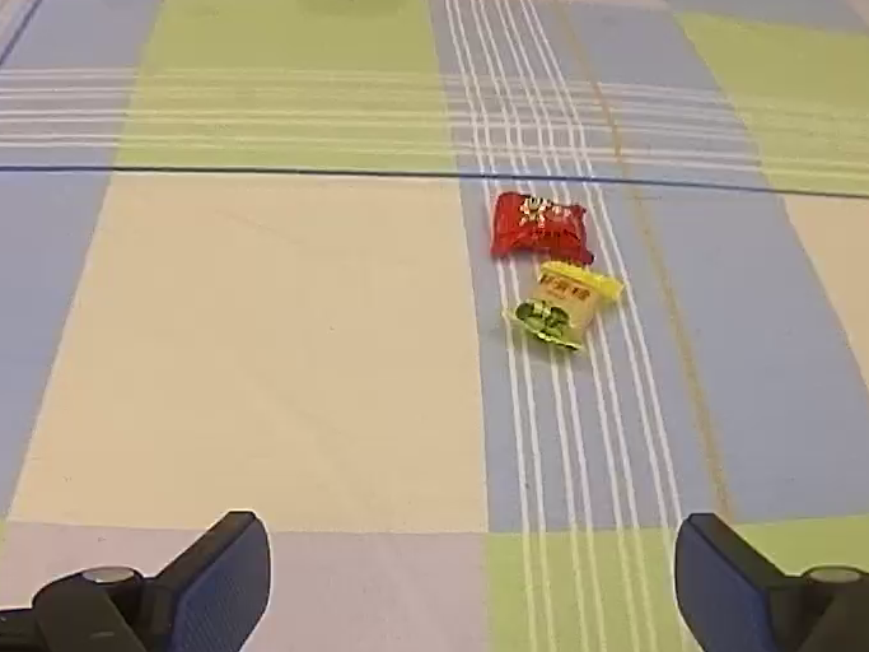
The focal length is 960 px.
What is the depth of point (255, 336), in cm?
32.5
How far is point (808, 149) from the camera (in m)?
0.45
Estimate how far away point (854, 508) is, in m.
0.30
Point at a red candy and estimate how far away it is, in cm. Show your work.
Position in the image: (538, 226)
Endpoints: (494, 222), (584, 232)
Apparent span = √((584 - 494)² + (232 - 222)²) = 91 px
Physical span ≈ 3.5 cm
Depth = focal length · physical span / apparent span = 960 · 3.5 / 91 = 36.9 cm
